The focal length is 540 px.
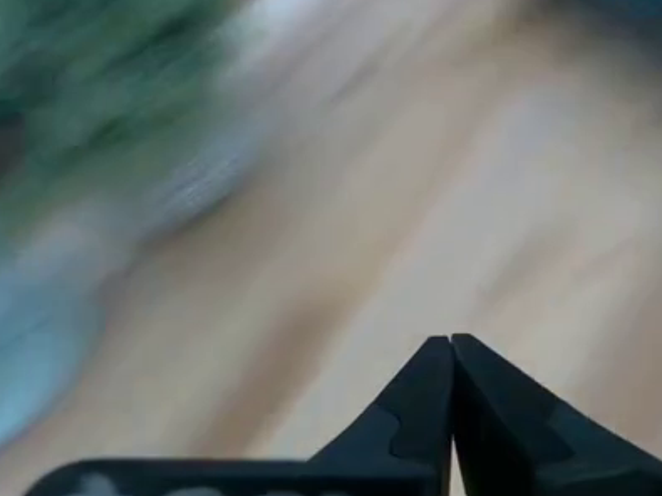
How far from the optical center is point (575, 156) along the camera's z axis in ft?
0.745

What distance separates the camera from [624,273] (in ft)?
0.636

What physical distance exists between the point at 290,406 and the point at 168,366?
65 millimetres

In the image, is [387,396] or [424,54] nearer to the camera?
[387,396]

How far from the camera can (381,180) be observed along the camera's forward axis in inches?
10.20

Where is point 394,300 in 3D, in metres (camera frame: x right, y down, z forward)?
(0.027, 0.022, 0.225)

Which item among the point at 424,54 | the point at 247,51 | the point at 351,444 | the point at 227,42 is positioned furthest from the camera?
the point at 247,51

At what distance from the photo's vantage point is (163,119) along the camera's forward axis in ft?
0.689

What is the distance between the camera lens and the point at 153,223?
0.267 metres

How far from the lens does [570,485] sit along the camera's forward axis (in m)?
0.050

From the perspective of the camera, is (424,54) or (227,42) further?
(424,54)

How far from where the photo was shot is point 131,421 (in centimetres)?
24.3

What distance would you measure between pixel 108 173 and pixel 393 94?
14.3cm

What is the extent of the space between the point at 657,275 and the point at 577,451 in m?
0.163

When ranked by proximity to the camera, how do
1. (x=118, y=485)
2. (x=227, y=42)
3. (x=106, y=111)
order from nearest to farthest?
(x=118, y=485) → (x=106, y=111) → (x=227, y=42)

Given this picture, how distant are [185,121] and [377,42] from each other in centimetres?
14.0

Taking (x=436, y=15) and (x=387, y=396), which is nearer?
(x=387, y=396)

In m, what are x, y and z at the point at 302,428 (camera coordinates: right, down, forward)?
(-0.011, 0.070, 0.212)

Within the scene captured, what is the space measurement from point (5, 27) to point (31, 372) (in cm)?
15.4

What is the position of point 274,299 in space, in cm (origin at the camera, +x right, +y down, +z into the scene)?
(-2.5, 2.3, 24.7)

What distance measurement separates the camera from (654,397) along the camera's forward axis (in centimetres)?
16.9

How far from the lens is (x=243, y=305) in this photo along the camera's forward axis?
0.825 ft
